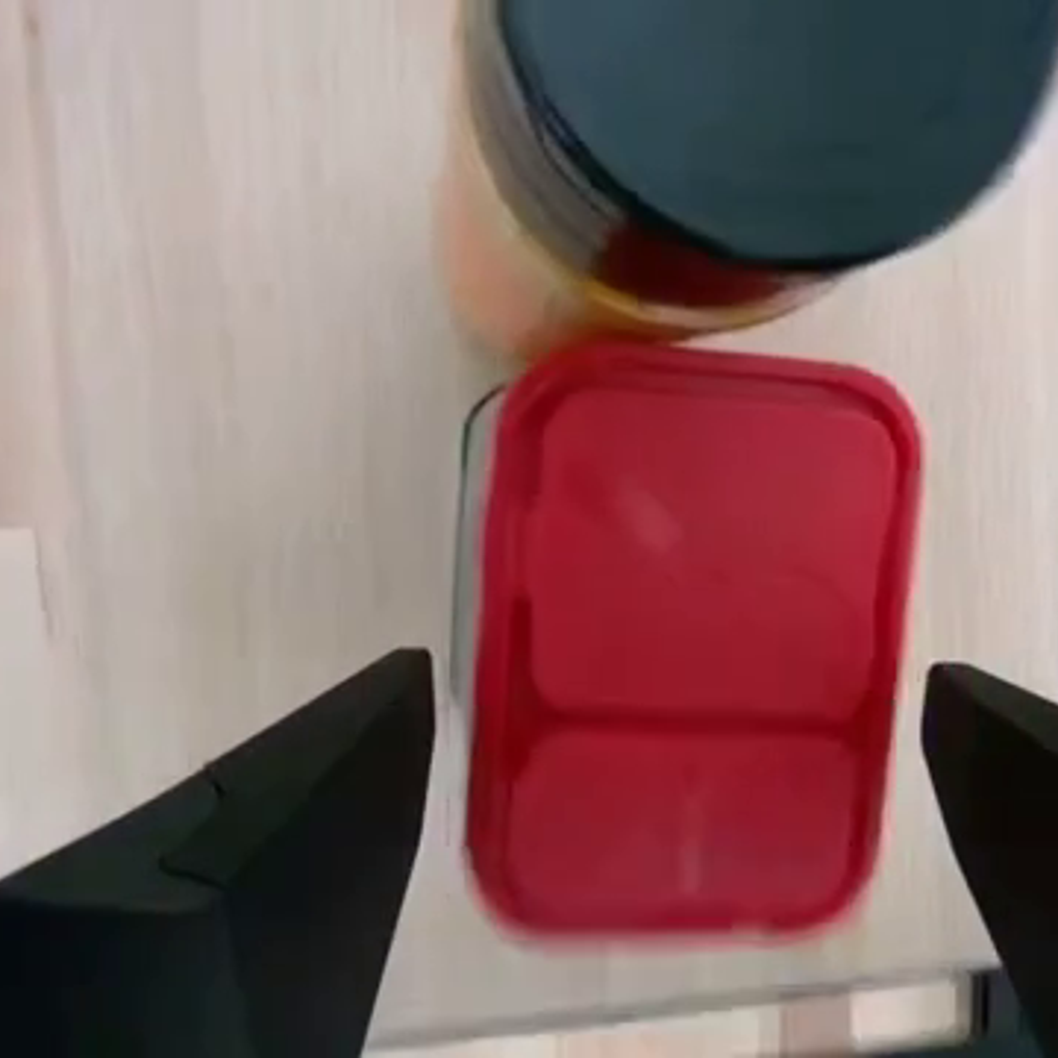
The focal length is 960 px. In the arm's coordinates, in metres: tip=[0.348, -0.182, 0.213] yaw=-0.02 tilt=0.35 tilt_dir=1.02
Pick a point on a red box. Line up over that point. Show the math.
Red box: pixel (686, 636)
Spot straight below the gripper: (686, 699)
Error right in the picture ≈ -0.002 m
Error up in the picture ≈ 0.009 m
Picture right, in the arm's axes = (cos(yaw), sin(yaw)) = (cos(-0.02), sin(-0.02)) = (1.000, -0.020)
Picture up, in the arm's axes = (-sin(yaw), cos(yaw)) = (0.020, 1.000)
Move = error right * picture right + error up * picture up = -0.002 * (1.000, -0.020) + 0.009 * (0.020, 1.000) = (-0.002, 0.009) m
New position = tip + move = (0.348, -0.182) + (-0.002, 0.009) = (0.346, -0.173) m
Length of the move = sqrt((-0.002)^2 + 0.009^2) = 0.009 m
Lined up to begin with (within 0.02 m)? 0.009 < 0.02, so yes
